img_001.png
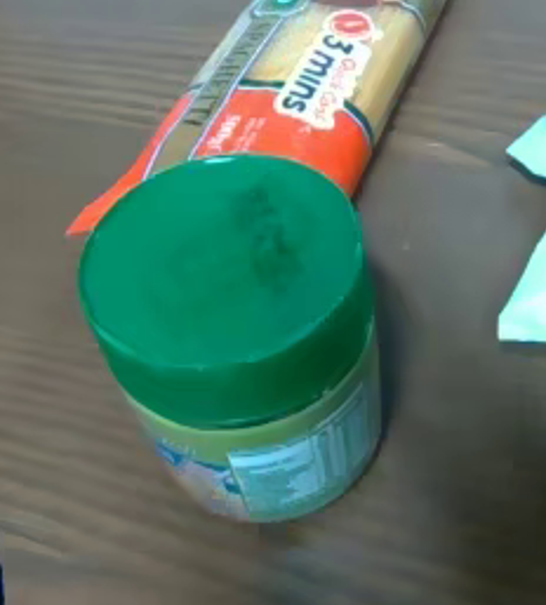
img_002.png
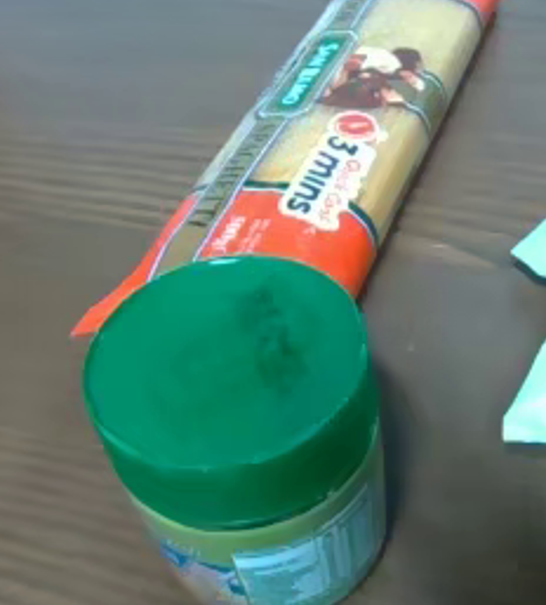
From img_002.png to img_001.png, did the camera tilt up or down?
Down
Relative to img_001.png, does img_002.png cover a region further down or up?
Up
